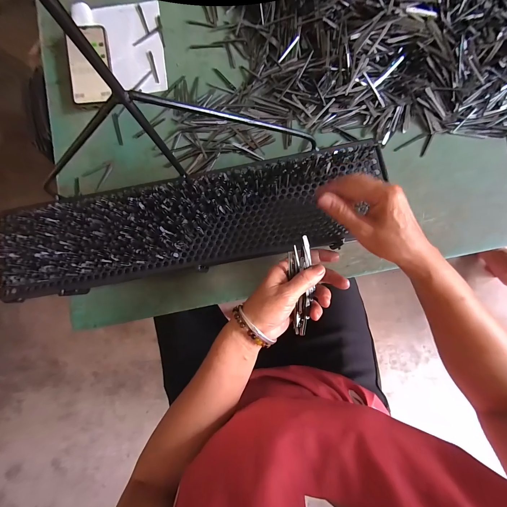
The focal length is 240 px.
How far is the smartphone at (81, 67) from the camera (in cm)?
46.4
